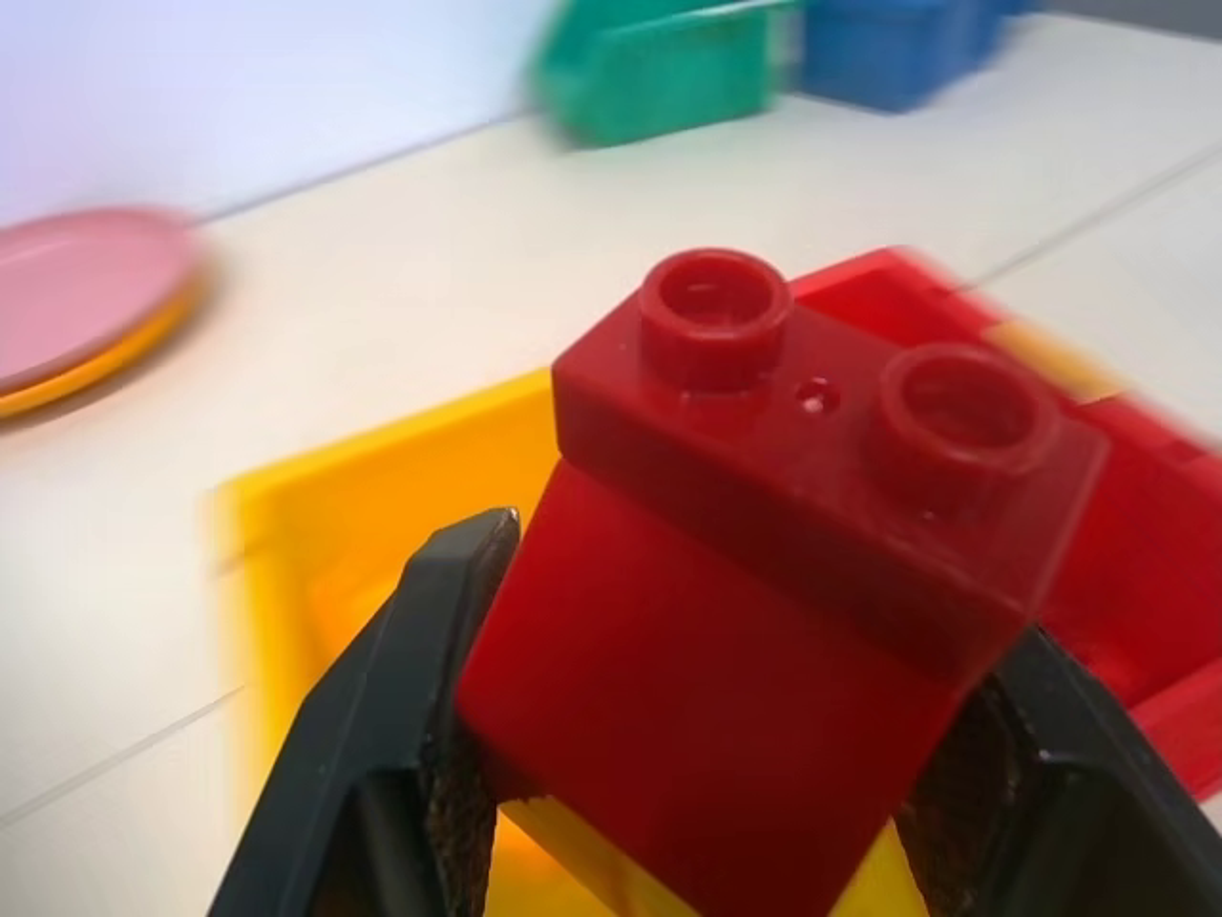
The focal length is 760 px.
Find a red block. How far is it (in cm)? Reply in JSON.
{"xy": [804, 524], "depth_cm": 5.8}
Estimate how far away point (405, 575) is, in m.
0.075
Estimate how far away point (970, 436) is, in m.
0.061
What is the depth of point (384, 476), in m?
0.227
